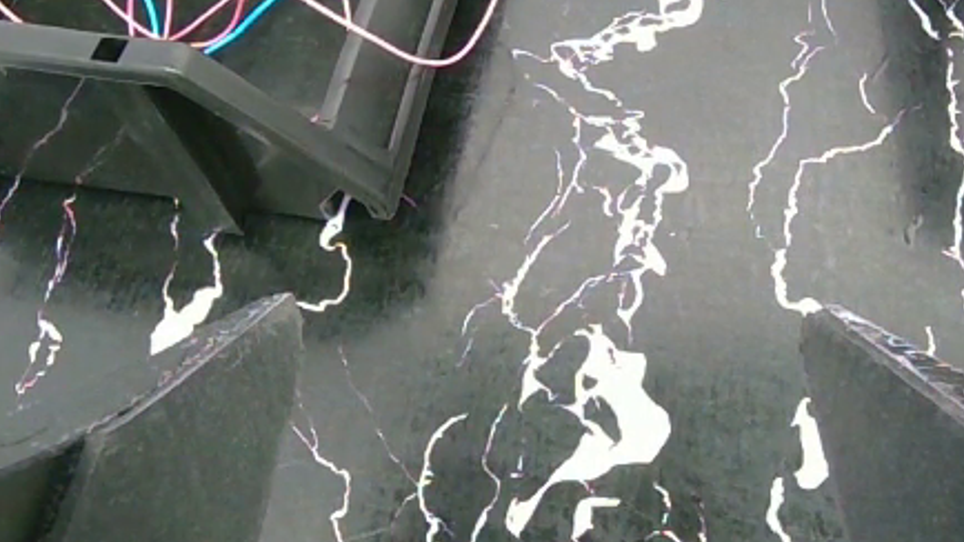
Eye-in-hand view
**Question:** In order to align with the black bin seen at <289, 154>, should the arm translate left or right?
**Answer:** Left.

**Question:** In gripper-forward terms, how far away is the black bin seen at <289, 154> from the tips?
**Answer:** 7.0 centimetres.

